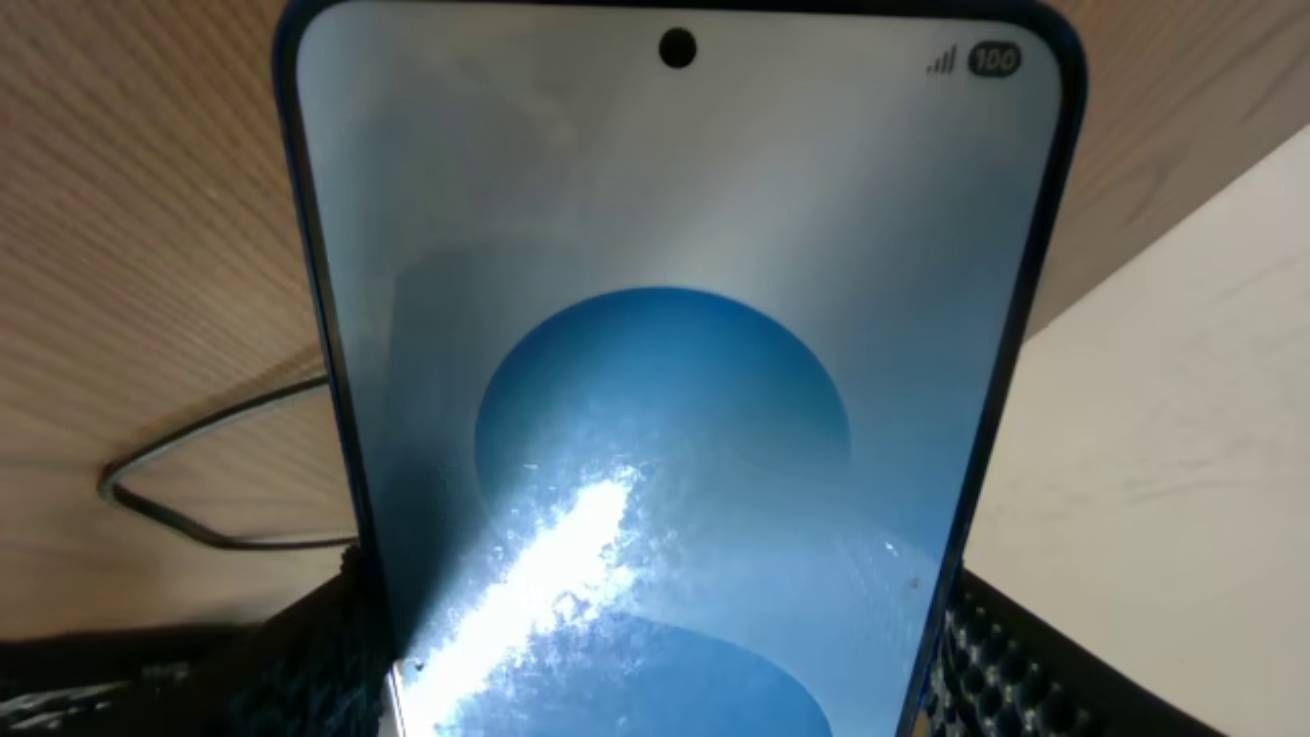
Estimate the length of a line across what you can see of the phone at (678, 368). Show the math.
Physical size ≈ 7.7 cm
Opposite edges: (330, 368), (1010, 368)
Apparent size = 1010 − 330 = 680 px
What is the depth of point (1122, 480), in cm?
55.0
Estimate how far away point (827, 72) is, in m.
0.062
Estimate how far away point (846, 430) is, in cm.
7.6
